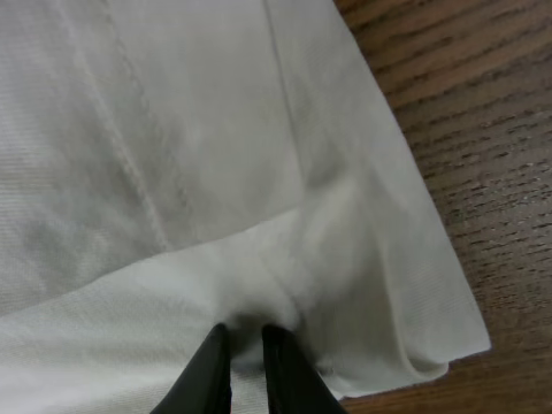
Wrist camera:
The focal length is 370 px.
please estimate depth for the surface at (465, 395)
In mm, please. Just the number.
104

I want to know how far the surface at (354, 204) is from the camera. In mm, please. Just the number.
78

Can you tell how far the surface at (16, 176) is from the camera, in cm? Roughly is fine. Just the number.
7

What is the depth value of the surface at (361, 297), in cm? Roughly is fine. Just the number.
9

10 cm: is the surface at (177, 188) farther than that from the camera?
Nope.

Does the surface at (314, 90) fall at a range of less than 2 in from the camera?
Nope.

